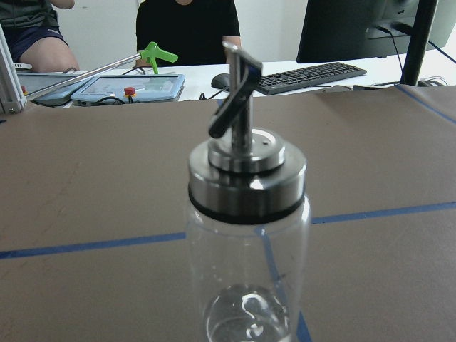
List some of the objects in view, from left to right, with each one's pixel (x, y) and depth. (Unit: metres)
light blue control box: [31, 82]; 1.038 m
light blue control box: [101, 90]; 0.967 m
green plastic clamp: [152, 51]; 1.109 m
black computer mouse: [221, 80]; 1.061 m
clear glass oil dispenser: [249, 214]; 0.124 m
black keyboard: [302, 78]; 1.093 m
black computer monitor: [333, 30]; 0.764 m

